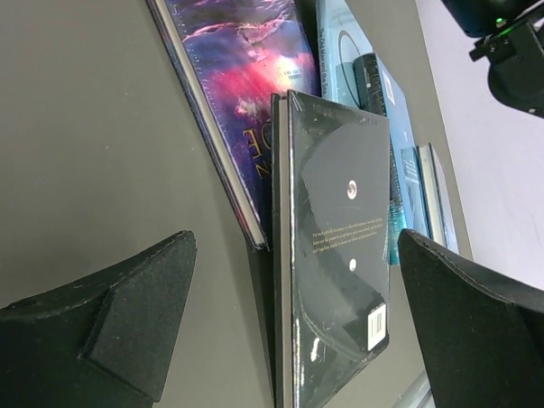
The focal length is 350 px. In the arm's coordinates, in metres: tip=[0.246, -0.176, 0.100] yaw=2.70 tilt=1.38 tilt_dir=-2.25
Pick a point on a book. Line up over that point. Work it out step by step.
Book: at (231, 30)
Where the gripper would land: (179, 263)
Error right in the image ≈ 0.001 m
Error up in the image ≈ 0.163 m
Image right, in the arm's axes = (cos(yaw), sin(yaw)) = (cos(2.70), sin(2.70)) = (-0.904, 0.427)
Image up, in the arm's axes = (-sin(yaw), cos(yaw)) = (-0.427, -0.904)
Move = error right × image right + error up × image up = 0.001 × (-0.904, 0.427) + 0.163 × (-0.427, -0.904) = (-0.071, -0.147) m
Target = tip + move = (0.246, -0.176) + (-0.071, -0.147) = (0.175, -0.323) m
Length of the move = √((-0.071)² + (-0.147)²) = 0.163 m
Lined up before the move (within 0.02 m)? 0.163 ≥ 0.02, so no
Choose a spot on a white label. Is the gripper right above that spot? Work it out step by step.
White label: at (377, 318)
Where the gripper would land: (179, 263)
Error right in the image ≈ 0.190 m
Error up in the image ≈ -0.023 m
Image right, in the arm's axes = (cos(yaw), sin(yaw)) = (cos(2.70), sin(2.70)) = (-0.904, 0.427)
Image up, in the arm's axes = (-sin(yaw), cos(yaw)) = (-0.427, -0.904)
Move = error right × image right + error up × image up = 0.190 × (-0.904, 0.427) + (-0.023) × (-0.427, -0.904) = (-0.162, 0.102) m
Target = tip + move = (0.246, -0.176) + (-0.162, 0.102) = (0.084, -0.074) m
Length of the move = √((-0.162)² + 0.102²) = 0.191 m
Lined up (within 0.02 m)? 0.191 ≥ 0.02, so no
